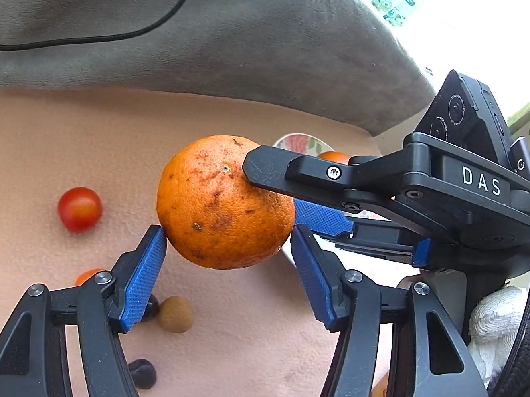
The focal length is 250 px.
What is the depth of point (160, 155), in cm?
22.2
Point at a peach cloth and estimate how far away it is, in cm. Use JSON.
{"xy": [237, 336], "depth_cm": 18.3}
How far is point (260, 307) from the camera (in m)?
0.208
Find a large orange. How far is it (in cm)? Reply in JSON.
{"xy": [222, 222], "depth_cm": 10.0}
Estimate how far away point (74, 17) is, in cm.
13.0
